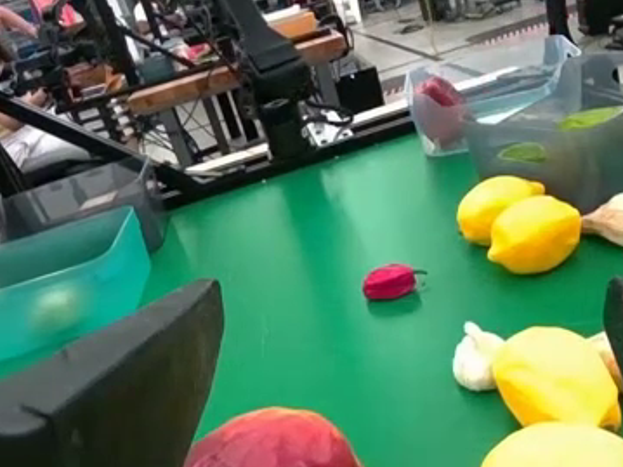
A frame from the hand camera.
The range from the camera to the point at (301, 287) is 0.47 m.
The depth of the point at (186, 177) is 0.74 m.
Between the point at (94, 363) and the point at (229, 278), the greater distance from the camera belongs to the point at (229, 278).
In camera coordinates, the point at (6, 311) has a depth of 0.51 m.
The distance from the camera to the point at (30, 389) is 0.07 m.
